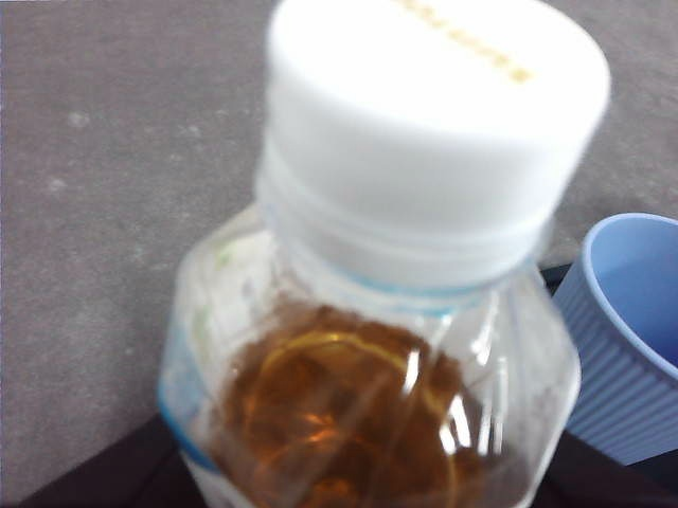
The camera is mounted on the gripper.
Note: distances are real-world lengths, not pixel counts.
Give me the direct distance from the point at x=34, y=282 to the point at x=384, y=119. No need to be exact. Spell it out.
two hundred twenty-five millimetres
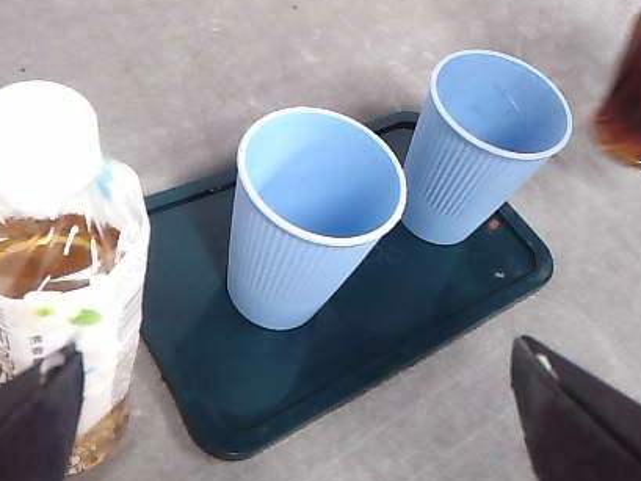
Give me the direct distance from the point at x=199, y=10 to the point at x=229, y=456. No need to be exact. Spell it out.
three hundred forty-nine millimetres
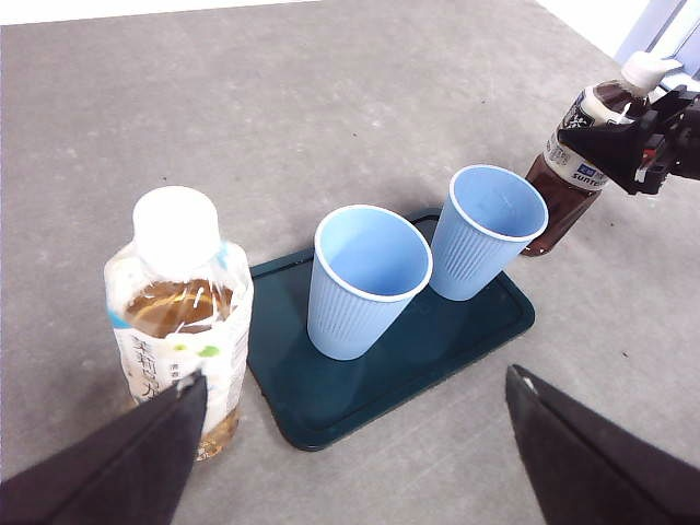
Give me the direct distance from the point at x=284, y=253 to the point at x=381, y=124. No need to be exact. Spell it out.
two hundred forty-nine millimetres
